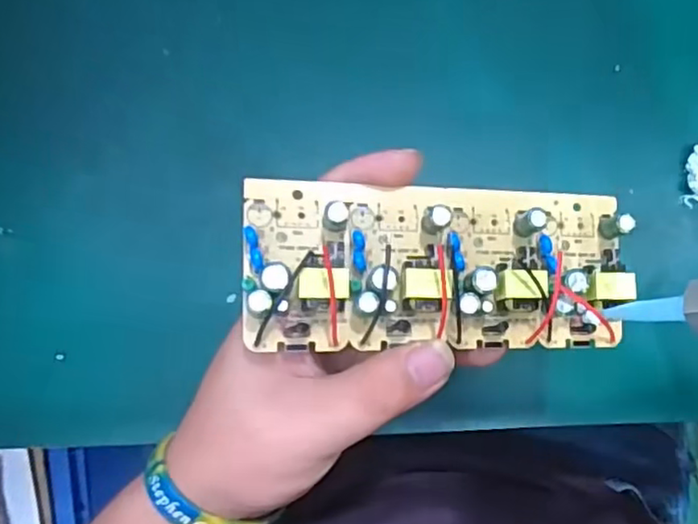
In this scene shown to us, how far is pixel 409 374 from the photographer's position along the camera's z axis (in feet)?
0.70

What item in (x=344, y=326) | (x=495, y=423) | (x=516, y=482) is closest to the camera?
(x=344, y=326)

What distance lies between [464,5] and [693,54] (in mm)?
111

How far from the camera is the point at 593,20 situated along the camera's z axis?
11.73 inches

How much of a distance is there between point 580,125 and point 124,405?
25.8 centimetres

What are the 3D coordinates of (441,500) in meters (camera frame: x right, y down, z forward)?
(0.048, 0.123, 0.320)

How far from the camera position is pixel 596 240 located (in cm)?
23.6

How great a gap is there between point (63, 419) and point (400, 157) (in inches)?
7.98

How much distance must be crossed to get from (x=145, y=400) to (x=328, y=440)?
14.3cm

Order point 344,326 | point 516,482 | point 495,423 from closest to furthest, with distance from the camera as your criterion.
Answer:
1. point 344,326
2. point 495,423
3. point 516,482

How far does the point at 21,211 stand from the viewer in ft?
1.04

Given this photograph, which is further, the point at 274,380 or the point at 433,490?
the point at 433,490

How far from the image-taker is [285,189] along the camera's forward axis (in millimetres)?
228

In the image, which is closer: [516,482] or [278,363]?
[278,363]

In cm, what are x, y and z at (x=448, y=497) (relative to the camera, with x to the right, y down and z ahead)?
(5.2, 12.3, 32.2)

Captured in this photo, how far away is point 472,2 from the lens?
0.30 m

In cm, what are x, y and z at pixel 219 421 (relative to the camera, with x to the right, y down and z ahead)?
(-4.4, 5.6, 23.1)

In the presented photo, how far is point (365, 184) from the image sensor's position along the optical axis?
0.23 meters

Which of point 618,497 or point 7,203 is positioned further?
point 618,497

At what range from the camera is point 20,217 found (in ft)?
1.04

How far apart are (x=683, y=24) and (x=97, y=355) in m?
0.32

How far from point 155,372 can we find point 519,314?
0.19 meters

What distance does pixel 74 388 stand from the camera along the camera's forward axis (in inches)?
12.55
